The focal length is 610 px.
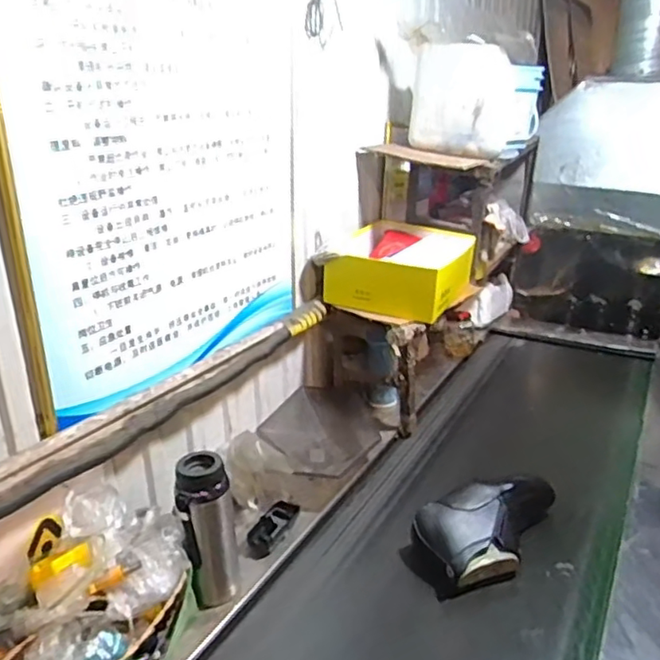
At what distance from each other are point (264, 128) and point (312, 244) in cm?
32.4

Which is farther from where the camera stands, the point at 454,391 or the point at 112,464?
the point at 454,391

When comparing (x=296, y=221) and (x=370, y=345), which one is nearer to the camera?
(x=296, y=221)

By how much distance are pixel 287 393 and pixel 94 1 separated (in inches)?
35.76

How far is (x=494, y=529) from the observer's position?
1.046m

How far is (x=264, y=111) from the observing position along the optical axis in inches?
43.46

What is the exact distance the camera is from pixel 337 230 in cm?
145.6

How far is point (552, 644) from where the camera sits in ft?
2.939

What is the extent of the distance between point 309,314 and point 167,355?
0.377m

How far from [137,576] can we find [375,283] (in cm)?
73.2

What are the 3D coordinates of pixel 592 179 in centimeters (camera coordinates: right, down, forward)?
(79.5, -45.5, 180.0)

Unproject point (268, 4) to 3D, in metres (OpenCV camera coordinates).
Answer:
(-0.105, -0.558, 1.028)

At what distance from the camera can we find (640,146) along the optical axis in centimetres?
170.4

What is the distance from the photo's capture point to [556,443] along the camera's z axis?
53.97 inches

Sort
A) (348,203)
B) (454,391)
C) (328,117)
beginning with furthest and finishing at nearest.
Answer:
(454,391), (348,203), (328,117)

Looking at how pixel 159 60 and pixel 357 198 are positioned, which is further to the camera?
pixel 357 198

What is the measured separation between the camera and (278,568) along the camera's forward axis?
3.509 feet

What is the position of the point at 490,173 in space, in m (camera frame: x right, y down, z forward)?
(0.381, -0.371, 1.416)

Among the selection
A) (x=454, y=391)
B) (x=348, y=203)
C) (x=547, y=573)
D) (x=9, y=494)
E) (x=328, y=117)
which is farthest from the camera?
(x=454, y=391)

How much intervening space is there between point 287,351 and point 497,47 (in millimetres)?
813

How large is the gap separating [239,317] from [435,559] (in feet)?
1.878

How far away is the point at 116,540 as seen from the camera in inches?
34.31

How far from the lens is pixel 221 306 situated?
1.147 meters
